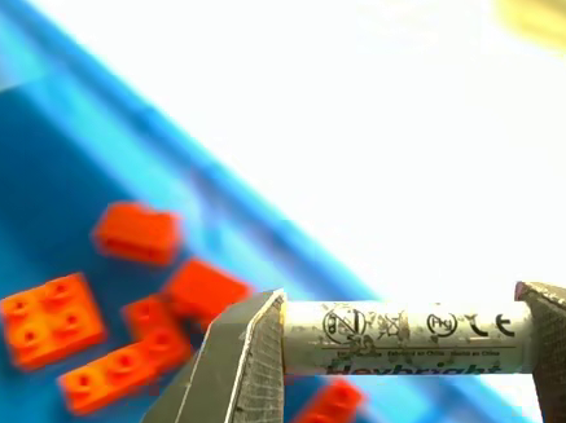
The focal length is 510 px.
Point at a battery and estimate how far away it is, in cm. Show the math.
Position in the image: (402, 339)
Edges: (283, 340), (530, 335)
Span in the image = sqrt((530 - 283)^2 + (340 - 335)^2) = 247 px
Physical span: about 4.5 cm
Depth = focal length * physical span / span in the image = 510 * 4.5 / 247 = 9.3 cm
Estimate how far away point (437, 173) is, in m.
0.285
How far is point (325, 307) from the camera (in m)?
0.098
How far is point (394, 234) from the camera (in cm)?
25.7
